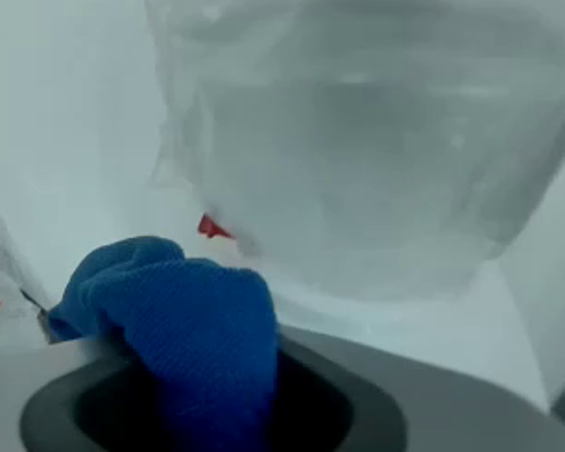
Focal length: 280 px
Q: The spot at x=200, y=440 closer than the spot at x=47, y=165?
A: Yes.
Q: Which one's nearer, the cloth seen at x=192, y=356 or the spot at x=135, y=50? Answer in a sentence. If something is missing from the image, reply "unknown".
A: That's the cloth seen at x=192, y=356.
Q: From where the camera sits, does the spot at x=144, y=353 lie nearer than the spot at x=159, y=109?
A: Yes.
